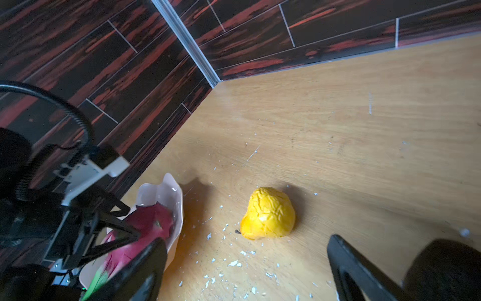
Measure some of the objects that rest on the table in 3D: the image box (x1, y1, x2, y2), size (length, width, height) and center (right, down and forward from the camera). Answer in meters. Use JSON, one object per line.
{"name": "yellow pear", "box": [241, 187, 295, 240], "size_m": [0.075, 0.052, 0.062], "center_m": [0.038, 0.087, 0.235]}

